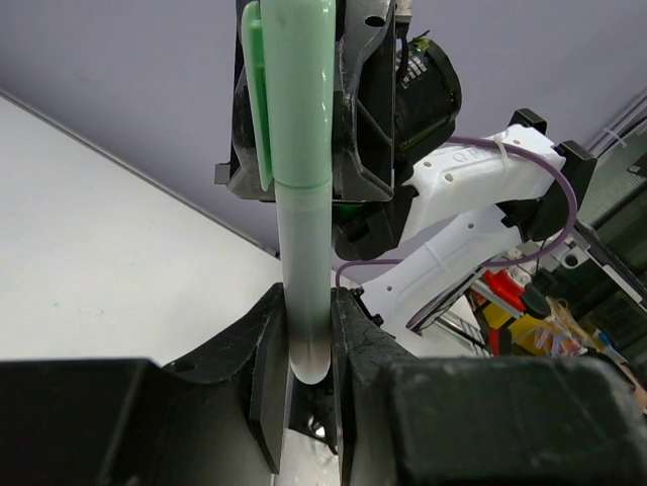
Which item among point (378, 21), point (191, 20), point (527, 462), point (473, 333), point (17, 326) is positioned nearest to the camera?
point (527, 462)

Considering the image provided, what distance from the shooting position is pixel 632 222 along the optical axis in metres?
3.79

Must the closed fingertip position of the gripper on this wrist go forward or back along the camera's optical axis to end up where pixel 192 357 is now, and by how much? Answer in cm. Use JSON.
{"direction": "back", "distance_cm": 7.3}

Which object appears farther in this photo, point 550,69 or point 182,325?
point 550,69

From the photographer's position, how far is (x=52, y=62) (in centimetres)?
63.2

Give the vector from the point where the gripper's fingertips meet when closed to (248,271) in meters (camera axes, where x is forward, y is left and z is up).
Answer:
(0.510, 0.124, -0.022)

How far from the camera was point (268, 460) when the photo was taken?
0.07 m

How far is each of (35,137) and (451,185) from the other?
0.59 metres

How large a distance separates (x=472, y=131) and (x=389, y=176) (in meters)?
0.58

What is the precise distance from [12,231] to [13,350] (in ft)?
0.52

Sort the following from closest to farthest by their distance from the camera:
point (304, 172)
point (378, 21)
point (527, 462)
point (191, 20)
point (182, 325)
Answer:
point (527, 462) → point (304, 172) → point (378, 21) → point (182, 325) → point (191, 20)

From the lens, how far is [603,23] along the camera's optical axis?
1.946 ft

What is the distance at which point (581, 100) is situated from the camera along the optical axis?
2.134 feet

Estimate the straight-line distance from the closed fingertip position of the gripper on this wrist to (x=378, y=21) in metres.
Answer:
0.12

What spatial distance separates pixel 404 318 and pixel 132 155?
0.56 meters

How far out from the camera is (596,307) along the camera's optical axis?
408.9 centimetres

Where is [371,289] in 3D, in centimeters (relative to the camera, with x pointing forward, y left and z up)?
(49.5, -5.6, -5.0)

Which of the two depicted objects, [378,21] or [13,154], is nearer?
[378,21]

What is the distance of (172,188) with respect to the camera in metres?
0.74

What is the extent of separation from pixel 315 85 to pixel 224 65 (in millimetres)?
623

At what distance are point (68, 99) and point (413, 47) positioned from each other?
2.133 ft

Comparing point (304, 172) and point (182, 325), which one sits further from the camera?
point (182, 325)

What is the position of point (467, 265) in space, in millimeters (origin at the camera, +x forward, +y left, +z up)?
(463, -166, -20)

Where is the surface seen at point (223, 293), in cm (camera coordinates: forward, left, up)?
(58.3, 15.1, -6.5)

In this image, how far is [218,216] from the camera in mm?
766

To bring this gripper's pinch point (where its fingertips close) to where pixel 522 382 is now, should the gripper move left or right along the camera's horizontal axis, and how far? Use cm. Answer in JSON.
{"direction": "right", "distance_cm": 2.3}

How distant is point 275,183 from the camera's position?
4.25 inches
